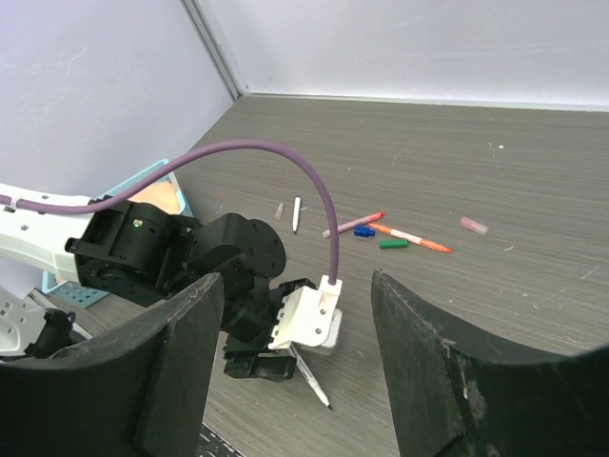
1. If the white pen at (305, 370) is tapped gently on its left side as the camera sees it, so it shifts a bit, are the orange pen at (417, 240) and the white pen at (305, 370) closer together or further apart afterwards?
closer together
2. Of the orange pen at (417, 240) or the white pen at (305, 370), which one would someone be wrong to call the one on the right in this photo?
the white pen
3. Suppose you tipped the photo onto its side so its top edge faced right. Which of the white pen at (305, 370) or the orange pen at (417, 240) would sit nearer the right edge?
the orange pen
